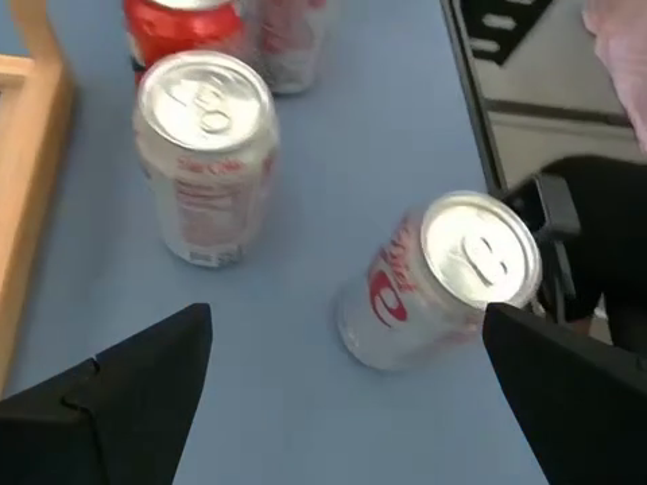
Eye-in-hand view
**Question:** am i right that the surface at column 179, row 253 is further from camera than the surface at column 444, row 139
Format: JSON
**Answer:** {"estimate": false}

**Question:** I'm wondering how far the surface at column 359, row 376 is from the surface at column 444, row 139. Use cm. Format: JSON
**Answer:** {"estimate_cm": 24.0}

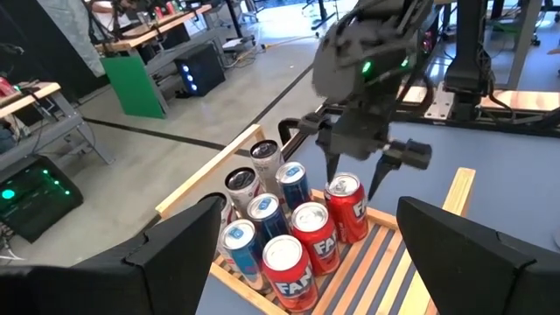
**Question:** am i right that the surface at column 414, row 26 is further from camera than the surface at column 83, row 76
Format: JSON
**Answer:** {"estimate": false}

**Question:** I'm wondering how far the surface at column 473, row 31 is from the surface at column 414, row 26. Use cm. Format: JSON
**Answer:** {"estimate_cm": 33.0}

